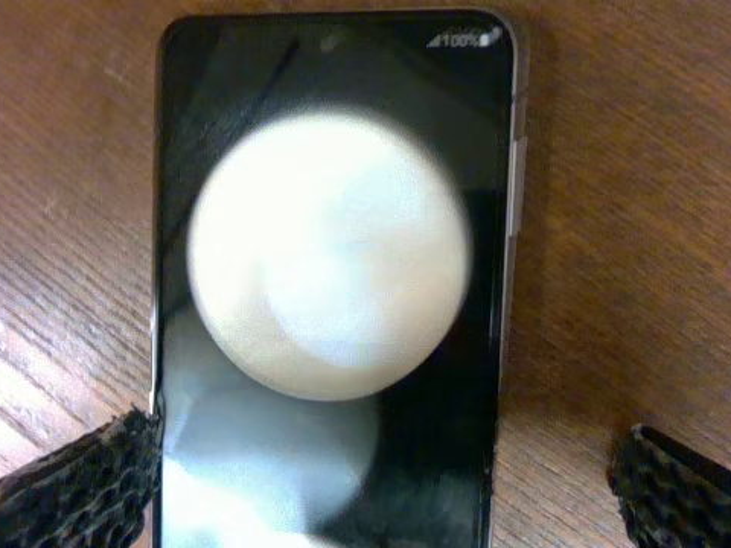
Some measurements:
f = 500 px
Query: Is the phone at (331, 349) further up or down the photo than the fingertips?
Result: Up.
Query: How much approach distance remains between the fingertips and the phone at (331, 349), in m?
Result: Approx. 0.010 m.
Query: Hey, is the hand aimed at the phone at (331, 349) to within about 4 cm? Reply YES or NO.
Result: YES.
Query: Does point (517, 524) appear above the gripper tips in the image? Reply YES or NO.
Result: NO.
